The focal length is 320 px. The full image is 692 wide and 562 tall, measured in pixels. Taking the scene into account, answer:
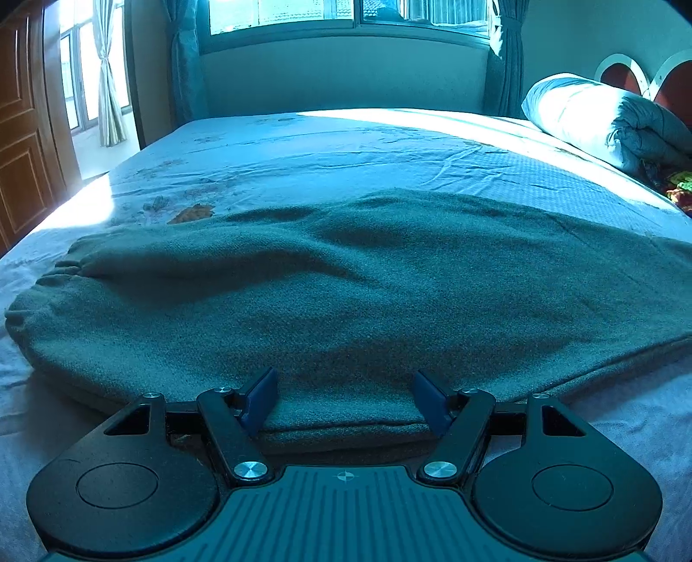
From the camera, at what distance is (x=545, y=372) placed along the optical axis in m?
0.137

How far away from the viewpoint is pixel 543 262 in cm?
21.4

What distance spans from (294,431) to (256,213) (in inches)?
8.11

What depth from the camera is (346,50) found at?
4.101ft

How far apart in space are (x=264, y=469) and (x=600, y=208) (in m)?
0.514

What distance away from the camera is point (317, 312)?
0.178 metres

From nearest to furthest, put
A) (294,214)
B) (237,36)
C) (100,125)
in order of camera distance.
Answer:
(294,214), (237,36), (100,125)

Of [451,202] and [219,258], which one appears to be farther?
[451,202]

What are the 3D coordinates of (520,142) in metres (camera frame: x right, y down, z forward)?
(0.430, -0.390, 0.648)

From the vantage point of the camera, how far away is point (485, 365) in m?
0.144

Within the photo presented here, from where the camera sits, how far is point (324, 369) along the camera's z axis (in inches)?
5.65

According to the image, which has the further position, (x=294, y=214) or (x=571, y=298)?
(x=294, y=214)

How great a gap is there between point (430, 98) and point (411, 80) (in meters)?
0.142

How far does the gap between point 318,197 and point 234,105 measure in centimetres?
140.8

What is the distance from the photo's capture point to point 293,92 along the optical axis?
4.395ft

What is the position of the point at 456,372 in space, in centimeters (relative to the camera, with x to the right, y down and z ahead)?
(5.1, 3.3, 14.2)

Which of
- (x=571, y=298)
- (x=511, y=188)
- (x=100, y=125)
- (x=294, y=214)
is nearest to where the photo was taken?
(x=571, y=298)

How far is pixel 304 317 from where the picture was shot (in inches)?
6.91

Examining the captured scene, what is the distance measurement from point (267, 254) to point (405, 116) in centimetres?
85.2

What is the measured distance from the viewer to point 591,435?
61mm

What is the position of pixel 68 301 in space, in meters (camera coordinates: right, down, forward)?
(-0.192, 0.001, 0.162)

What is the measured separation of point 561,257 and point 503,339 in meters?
0.125

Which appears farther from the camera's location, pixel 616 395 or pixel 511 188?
pixel 511 188
